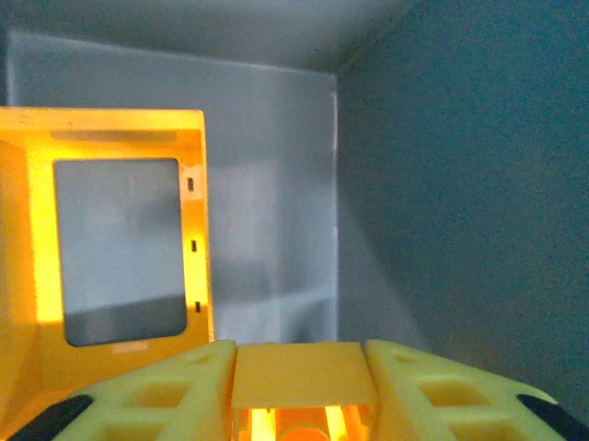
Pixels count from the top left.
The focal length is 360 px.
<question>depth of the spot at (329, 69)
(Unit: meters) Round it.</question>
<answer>0.16 meters.</answer>
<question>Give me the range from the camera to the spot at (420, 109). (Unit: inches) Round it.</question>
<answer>4 inches.</answer>
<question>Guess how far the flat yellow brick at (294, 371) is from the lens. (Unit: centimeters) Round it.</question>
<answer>8 centimeters.</answer>
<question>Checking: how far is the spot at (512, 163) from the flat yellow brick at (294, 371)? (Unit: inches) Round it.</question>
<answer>3 inches.</answer>
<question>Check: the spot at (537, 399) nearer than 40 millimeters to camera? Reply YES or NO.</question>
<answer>NO.</answer>
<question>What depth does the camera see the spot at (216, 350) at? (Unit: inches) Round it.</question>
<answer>3 inches.</answer>
